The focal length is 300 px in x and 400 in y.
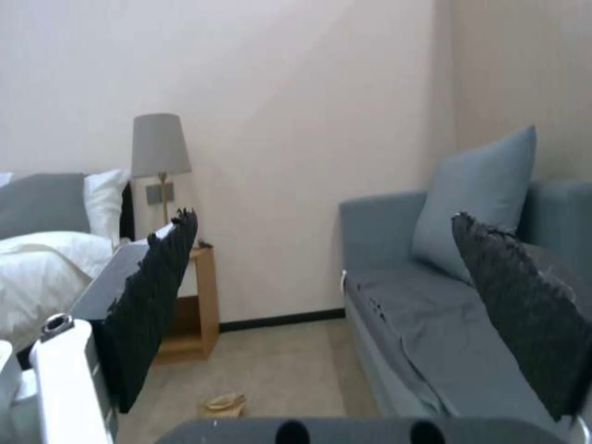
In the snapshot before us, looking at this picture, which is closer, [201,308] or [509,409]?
[509,409]

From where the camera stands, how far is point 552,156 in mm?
1199

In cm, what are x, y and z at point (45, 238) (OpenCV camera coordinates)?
(-106.1, 5.3, 126.4)

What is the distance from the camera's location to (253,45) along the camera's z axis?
1832 mm

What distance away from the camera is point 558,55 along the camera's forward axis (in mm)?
1142

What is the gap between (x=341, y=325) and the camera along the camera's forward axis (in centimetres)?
184.4

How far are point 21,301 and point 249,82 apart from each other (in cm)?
135.8

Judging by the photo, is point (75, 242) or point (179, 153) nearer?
point (75, 242)

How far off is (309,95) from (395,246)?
2.819 feet

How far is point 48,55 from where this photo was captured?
1.83 meters

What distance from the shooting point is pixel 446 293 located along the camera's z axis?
110.3 cm

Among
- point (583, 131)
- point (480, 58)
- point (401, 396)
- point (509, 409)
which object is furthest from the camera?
point (480, 58)

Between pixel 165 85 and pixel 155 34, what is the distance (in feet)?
0.76

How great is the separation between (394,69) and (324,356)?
52.79 inches

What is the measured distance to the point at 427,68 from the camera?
6.026ft

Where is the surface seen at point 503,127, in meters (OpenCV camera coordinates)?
(1.022, -0.352, 1.466)

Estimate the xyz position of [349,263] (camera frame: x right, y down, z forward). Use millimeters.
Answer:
(315, 178, 1754)

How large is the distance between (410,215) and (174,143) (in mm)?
1361

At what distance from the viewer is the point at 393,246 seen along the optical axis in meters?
1.73

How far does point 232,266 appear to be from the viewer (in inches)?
76.30

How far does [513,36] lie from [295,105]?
3.683 ft

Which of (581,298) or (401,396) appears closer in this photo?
(581,298)

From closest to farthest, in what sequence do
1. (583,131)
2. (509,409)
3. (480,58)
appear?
(509,409) → (583,131) → (480,58)
